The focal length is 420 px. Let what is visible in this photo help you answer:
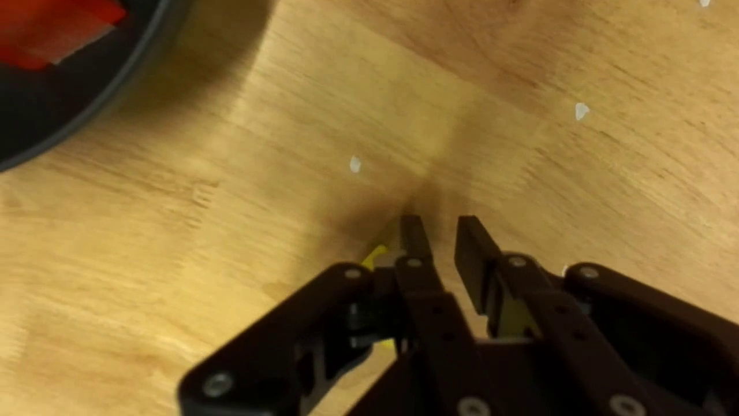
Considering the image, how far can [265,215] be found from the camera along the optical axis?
0.17m

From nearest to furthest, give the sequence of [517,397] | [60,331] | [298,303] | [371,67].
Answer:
[517,397] < [298,303] < [371,67] < [60,331]

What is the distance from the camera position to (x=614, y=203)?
0.18 m

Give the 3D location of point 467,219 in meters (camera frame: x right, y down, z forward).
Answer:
(0.037, 0.003, 0.163)

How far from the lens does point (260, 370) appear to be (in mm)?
84

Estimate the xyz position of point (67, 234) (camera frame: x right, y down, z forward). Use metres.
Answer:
(-0.123, 0.010, 0.172)

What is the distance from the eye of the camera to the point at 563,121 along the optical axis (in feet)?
0.56

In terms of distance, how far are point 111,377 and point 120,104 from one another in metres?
0.12

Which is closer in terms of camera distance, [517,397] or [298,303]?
[517,397]

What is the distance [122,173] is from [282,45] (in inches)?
3.15

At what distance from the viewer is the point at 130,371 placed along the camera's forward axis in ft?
0.63

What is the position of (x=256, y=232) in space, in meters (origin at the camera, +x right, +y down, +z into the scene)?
(-0.048, 0.009, 0.176)

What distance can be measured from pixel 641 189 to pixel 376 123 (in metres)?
0.12

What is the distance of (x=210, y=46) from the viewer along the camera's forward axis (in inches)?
6.11

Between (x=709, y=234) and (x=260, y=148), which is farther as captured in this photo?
(x=709, y=234)

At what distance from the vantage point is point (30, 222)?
170mm

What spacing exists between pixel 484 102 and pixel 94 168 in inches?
6.08

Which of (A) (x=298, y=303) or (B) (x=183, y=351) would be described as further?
(B) (x=183, y=351)

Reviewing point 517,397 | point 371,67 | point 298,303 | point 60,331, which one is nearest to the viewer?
point 517,397

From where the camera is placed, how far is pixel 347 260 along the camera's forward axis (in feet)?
0.60

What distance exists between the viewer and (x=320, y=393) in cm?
10.5

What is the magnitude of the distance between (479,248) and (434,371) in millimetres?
74

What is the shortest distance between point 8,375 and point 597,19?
28.7 cm
